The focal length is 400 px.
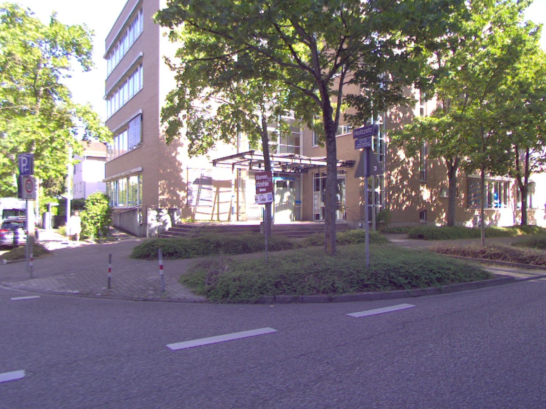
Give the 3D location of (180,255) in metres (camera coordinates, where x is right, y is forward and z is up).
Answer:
(-2.88, 12.34, -1.54)

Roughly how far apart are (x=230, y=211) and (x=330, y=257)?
16.1 m

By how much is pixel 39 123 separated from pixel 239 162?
420 inches

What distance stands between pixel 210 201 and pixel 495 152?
16.8m

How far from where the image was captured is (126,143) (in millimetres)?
29930

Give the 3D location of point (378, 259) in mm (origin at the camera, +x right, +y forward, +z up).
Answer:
(2219, 8422, -1123)

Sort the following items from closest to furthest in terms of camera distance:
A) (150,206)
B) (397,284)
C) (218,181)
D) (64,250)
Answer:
(397,284) → (64,250) → (150,206) → (218,181)

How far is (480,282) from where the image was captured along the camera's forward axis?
878 centimetres

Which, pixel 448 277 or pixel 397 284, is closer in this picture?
pixel 397 284

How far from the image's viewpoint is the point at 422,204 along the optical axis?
88.8 feet

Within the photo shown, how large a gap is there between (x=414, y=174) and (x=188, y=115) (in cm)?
1594

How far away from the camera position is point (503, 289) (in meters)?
8.14

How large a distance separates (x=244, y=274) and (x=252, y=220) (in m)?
14.2

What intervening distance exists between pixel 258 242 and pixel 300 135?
605 inches

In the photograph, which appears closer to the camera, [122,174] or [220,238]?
[220,238]

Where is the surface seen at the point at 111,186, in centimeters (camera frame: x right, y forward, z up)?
(-1372, 3355, 149)

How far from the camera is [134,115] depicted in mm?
26842

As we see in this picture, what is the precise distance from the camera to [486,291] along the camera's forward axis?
8.01 m

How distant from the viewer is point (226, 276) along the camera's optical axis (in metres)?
7.96

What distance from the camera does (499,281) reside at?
8.91 meters

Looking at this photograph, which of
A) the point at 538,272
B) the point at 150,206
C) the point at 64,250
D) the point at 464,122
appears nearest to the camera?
the point at 538,272

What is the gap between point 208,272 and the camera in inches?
333
